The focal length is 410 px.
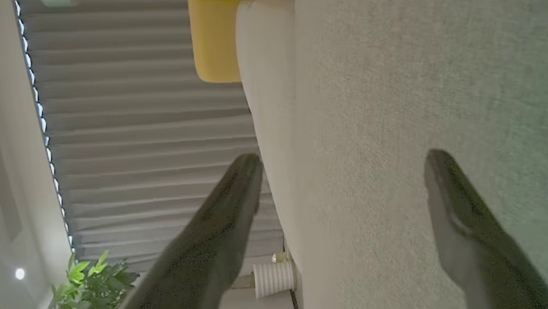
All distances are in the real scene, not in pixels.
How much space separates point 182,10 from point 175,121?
1.033 meters

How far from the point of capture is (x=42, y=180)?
4.132m

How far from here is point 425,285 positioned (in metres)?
0.170

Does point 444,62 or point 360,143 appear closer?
point 444,62

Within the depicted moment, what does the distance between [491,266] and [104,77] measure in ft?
13.637

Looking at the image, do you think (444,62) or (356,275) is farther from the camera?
(356,275)

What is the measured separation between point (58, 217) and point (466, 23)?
4.699 metres

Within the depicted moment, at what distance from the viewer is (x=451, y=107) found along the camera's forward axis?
136mm

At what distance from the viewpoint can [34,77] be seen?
12.556 ft

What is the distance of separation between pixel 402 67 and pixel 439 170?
0.269ft

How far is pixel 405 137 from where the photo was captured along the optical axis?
0.557 feet

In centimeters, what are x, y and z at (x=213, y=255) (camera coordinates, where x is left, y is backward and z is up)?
(1.1, -8.2, -1.9)

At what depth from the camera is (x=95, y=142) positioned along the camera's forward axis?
406.4 cm

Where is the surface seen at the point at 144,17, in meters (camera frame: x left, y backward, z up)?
(1.128, -3.714, 1.208)

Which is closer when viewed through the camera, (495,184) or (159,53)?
(495,184)

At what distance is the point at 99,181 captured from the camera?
13.786 feet

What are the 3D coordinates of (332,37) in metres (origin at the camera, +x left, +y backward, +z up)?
(-0.036, -0.250, 0.074)

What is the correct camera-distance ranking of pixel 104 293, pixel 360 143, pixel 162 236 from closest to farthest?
pixel 360 143, pixel 104 293, pixel 162 236

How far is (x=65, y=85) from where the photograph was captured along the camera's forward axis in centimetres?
387.1

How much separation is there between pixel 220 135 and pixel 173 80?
0.684 m

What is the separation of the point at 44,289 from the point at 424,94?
5102 millimetres

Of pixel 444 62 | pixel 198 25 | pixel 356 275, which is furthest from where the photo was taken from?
pixel 198 25

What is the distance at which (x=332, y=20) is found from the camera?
247mm
